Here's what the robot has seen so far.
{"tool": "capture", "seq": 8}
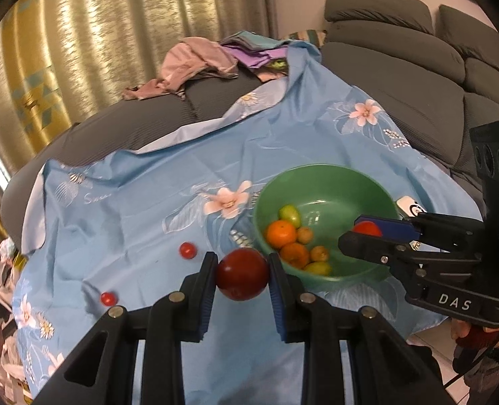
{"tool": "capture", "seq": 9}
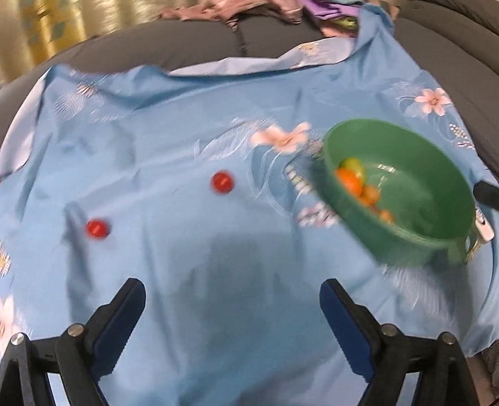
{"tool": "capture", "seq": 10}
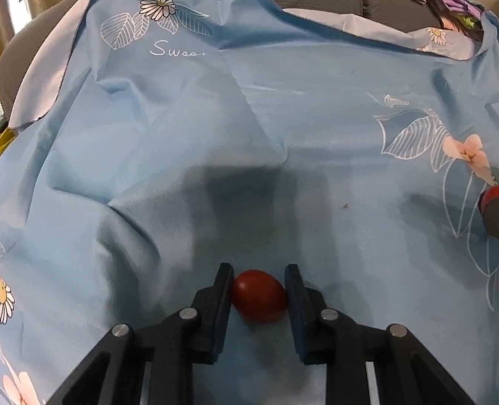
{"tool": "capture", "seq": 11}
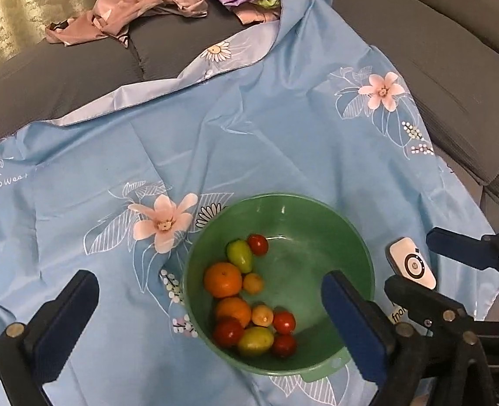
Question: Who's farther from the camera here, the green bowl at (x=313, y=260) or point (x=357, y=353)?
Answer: green bowl at (x=313, y=260)

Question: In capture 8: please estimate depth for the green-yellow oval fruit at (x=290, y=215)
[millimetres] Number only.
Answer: 323

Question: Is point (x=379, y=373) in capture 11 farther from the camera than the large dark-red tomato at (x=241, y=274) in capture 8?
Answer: no

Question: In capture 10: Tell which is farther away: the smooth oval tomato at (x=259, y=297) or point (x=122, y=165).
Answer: point (x=122, y=165)

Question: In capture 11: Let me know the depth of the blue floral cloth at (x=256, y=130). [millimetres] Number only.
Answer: 506

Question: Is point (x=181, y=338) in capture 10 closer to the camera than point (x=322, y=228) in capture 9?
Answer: yes

